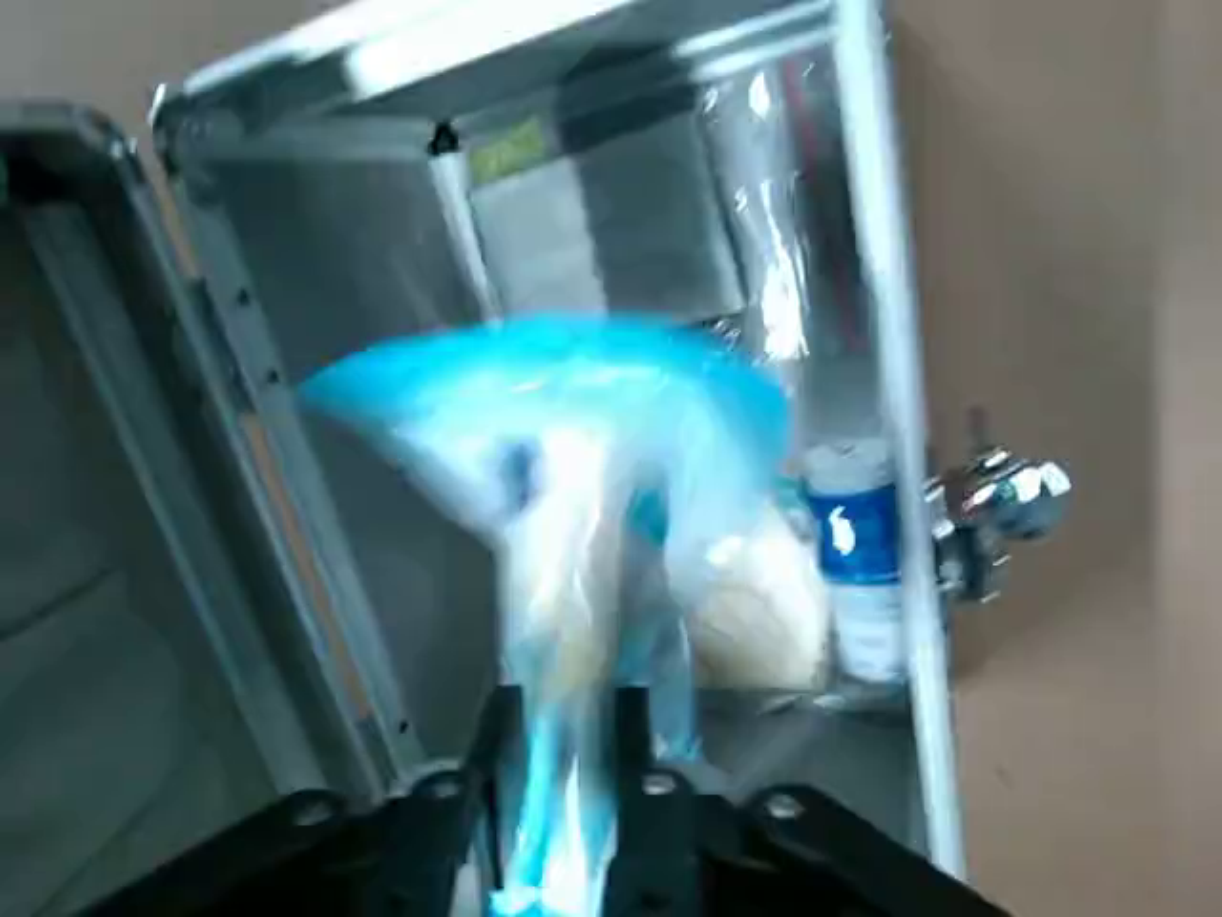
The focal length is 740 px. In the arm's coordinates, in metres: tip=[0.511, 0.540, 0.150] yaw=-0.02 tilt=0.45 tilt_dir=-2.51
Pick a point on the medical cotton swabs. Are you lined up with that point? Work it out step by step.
Medical cotton swabs: pixel (556, 413)
Going straight down, the gripper lands at: (572, 720)
Error right in the image ≈ -0.011 m
Error up in the image ≈ 0.061 m
Image right, in the arm's axes = (cos(yaw), sin(yaw)) = (cos(-0.02), sin(-0.02)) = (1.000, -0.020)
Image up, in the arm's axes = (-sin(yaw), cos(yaw)) = (0.020, 1.000)
Move = error right · image right + error up · image up = -0.011 · (1.000, -0.020) + 0.061 · (0.020, 1.000) = (-0.010, 0.061) m
New position = tip + move = (0.511, 0.540) + (-0.010, 0.061) = (0.501, 0.601) m
Length of the move = √((-0.010)² + 0.061²) = 0.062 m
Lined up (within 0.02 m)? 0.062 ≥ 0.02, so no
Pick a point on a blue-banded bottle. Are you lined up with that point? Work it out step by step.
Blue-banded bottle: pixel (858, 554)
Going straight down, the gripper lands at: (572, 720)
Error right in the image ≈ 0.051 m
Error up in the image ≈ -0.006 m, ignoring height (the point only appears above the landing spot because of the viewpoint)
Image right, in the arm's axes = (cos(yaw), sin(yaw)) = (cos(-0.02), sin(-0.02)) = (1.000, -0.020)
Image up, in the arm's axes = (-sin(yaw), cos(yaw)) = (0.020, 1.000)
Move = error right · image right + error up · image up = 0.051 · (1.000, -0.020) + (-0.006) · (0.020, 1.000) = (0.051, -0.007) m
New position = tip + move = (0.511, 0.540) + (0.051, -0.007) = (0.562, 0.533) m
Length of the move = √(0.051² + (-0.007)²) = 0.051 m
Lined up (within 0.02 m)? 0.051 ≥ 0.02, so no
